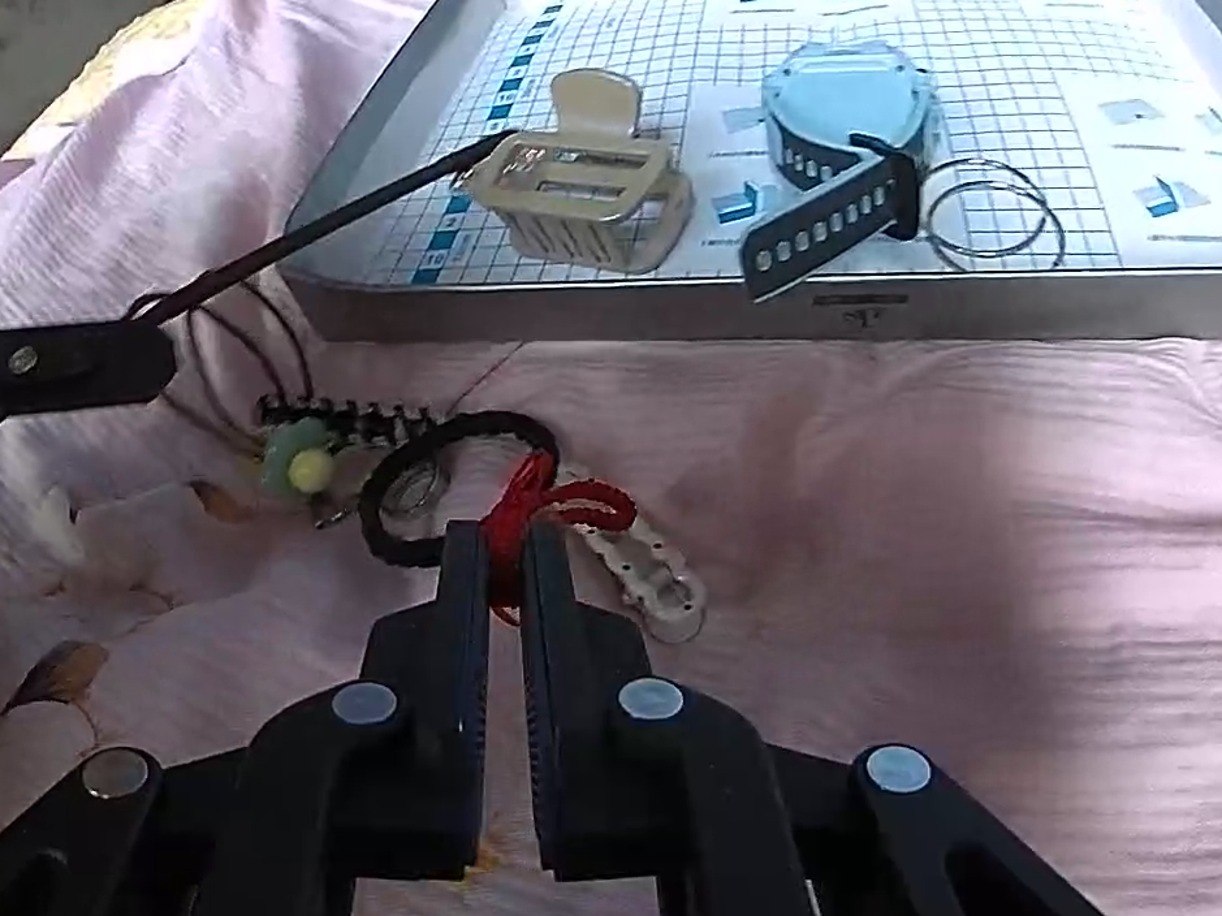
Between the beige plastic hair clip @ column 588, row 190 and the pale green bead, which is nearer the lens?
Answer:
the pale green bead
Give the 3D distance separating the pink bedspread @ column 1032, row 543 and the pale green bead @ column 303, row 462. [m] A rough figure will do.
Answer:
0.18m
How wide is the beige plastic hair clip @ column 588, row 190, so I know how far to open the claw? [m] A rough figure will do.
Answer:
0.06m
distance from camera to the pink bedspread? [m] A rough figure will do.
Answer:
0.14m
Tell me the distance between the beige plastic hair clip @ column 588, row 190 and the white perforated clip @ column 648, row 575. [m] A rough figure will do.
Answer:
0.12m
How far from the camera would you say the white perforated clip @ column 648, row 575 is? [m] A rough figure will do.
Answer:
0.16m
